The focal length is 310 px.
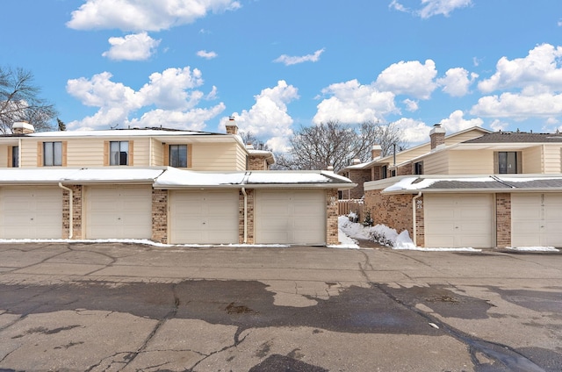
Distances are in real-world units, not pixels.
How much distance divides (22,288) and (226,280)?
418cm

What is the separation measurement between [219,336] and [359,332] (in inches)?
77.8

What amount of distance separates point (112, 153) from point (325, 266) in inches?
477

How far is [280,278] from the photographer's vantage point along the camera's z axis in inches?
291

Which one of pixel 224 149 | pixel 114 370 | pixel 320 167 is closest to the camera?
pixel 114 370

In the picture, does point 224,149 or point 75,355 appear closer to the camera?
point 75,355

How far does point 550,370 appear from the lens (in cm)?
346

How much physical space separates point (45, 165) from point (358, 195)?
26.0 meters

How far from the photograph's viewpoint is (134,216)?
42.1 ft

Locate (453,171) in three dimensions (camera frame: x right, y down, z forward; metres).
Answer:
(8.70, -0.73, 15.48)

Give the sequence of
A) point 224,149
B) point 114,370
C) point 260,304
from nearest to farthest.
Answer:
point 114,370 → point 260,304 → point 224,149

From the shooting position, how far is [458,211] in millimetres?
12406

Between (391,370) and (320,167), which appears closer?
(391,370)

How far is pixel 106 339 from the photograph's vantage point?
4129 millimetres

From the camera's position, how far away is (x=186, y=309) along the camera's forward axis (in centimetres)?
528

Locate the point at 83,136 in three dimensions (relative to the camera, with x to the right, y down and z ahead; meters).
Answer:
(-9.60, -2.42, 14.95)

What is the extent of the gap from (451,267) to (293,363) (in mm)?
7064

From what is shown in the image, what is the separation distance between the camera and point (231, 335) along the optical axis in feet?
14.0

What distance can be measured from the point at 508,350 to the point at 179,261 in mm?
7979

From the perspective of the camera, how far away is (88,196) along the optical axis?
1299 centimetres

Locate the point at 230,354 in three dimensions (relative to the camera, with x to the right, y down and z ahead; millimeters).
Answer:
(-620, 2064, 3770)

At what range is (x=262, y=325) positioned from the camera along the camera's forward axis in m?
4.61
